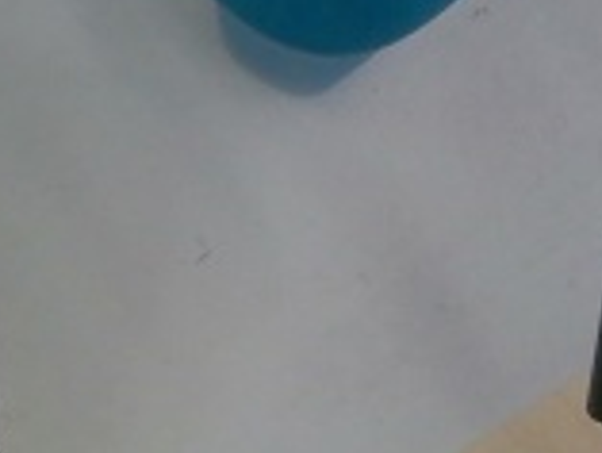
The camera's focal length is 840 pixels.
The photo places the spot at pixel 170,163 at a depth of 27.0cm.
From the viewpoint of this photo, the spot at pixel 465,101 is 27.1cm away.
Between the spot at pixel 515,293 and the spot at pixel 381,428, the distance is 6.3cm.
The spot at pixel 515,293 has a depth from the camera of 27.9cm.
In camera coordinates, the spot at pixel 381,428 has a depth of 28.3cm.
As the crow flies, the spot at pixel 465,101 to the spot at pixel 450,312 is 6.8cm.
